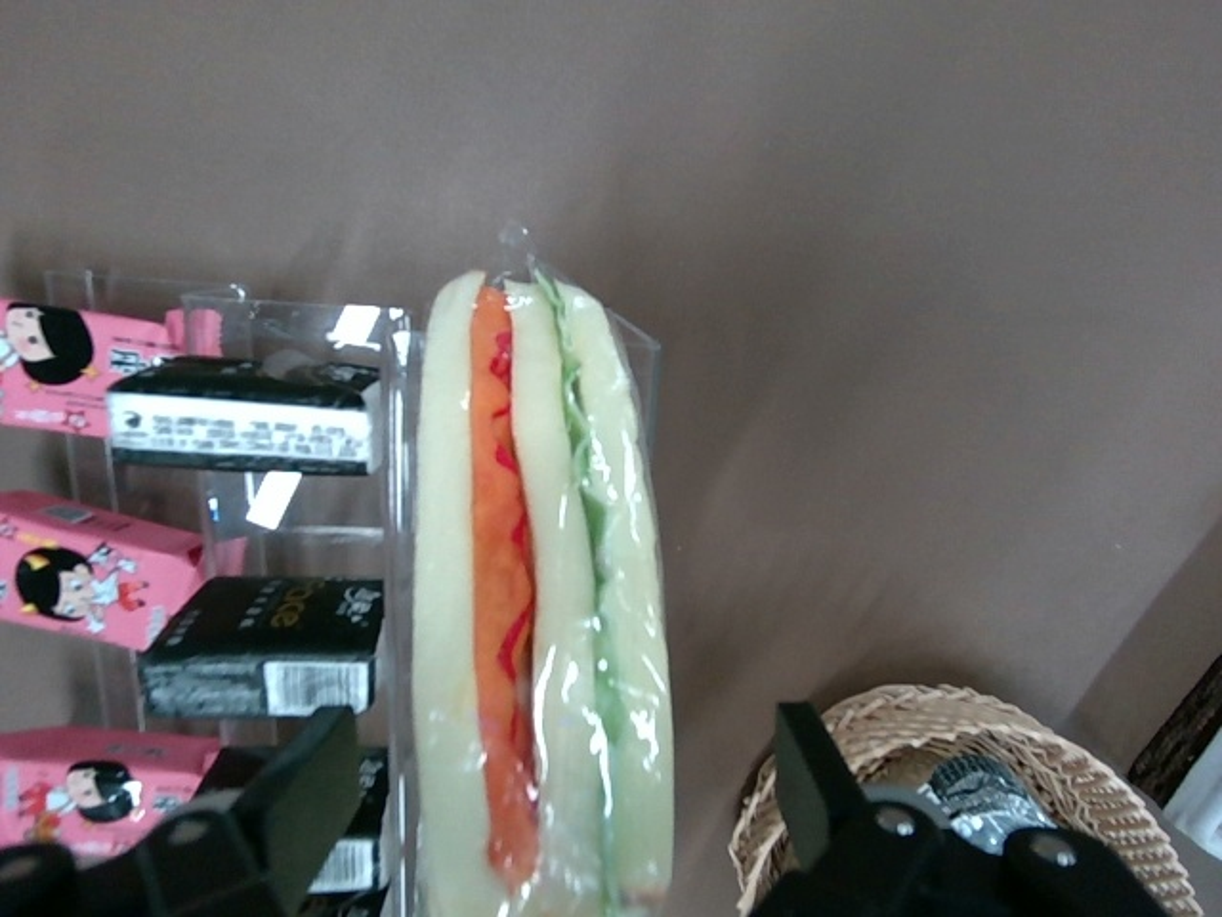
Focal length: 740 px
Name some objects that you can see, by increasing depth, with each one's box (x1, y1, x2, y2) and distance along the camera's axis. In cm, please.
- wrapped hot dog sandwich: [412, 269, 674, 917], 14.2 cm
- black small box: [107, 352, 380, 474], 21.3 cm
- black small box: [137, 577, 384, 718], 23.4 cm
- pink small box: [0, 300, 220, 437], 27.6 cm
- pink small box: [0, 491, 206, 650], 29.6 cm
- pink small box: [0, 726, 220, 860], 32.5 cm
- silver wrapped item: [920, 755, 1058, 854], 34.9 cm
- clear plastic organizer: [46, 271, 661, 917], 35.4 cm
- woven wicker basket: [729, 686, 1203, 917], 36.3 cm

